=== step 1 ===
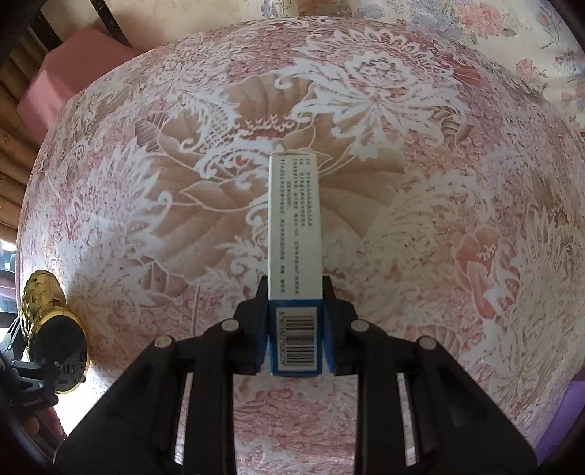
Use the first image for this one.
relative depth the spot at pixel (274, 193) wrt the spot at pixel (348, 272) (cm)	-2.1
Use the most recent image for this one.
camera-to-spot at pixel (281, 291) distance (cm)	9.8
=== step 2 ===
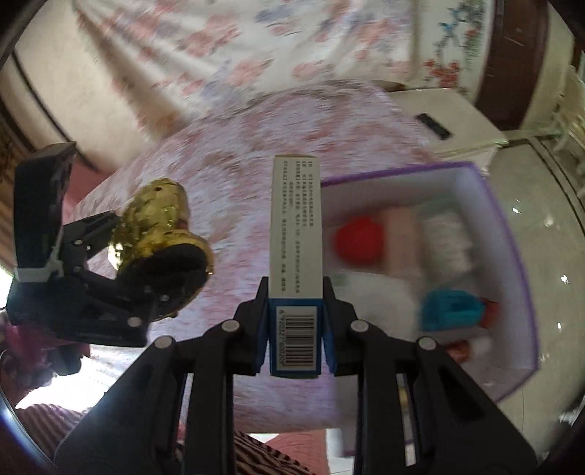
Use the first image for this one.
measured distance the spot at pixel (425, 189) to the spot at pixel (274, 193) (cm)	10.2
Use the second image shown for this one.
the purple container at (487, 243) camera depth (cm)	21.9
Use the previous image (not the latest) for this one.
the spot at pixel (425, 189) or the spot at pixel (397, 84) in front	spot at pixel (425, 189)
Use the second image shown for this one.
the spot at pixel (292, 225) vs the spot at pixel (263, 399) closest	spot at pixel (292, 225)
